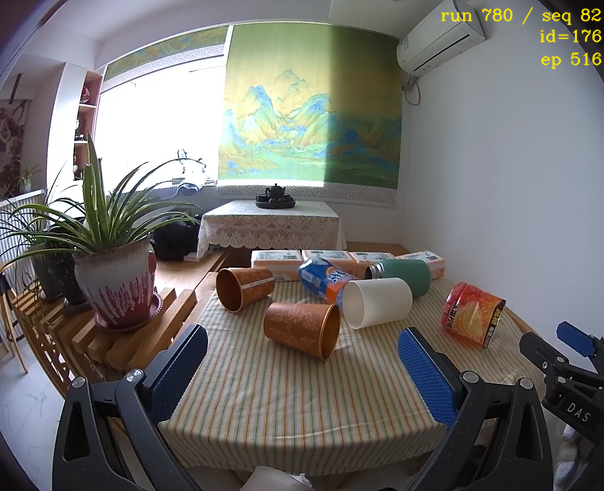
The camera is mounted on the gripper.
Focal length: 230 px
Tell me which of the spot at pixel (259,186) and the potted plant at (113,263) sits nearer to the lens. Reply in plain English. When the spot at pixel (259,186) and the potted plant at (113,263) are compared by distance to the camera, the closer is the potted plant at (113,263).
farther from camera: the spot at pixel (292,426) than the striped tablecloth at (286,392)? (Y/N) N
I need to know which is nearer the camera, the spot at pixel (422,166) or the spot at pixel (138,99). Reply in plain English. Between the spot at pixel (422,166) and the spot at pixel (138,99), the one more in the foreground is the spot at pixel (422,166).
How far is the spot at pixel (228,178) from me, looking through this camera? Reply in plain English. The spot at pixel (228,178) appears at a camera distance of 1.7 m.
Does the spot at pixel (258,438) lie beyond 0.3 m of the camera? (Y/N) N
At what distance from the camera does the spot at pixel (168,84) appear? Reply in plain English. The estimated depth of the spot at pixel (168,84) from the camera is 1.8 m.
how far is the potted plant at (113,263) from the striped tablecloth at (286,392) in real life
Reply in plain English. The distance of the striped tablecloth at (286,392) from the potted plant at (113,263) is about 0.3 m.
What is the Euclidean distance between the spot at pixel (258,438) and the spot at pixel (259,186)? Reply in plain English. A straight line from the spot at pixel (258,438) to the spot at pixel (259,186) would be 1.7 m long.
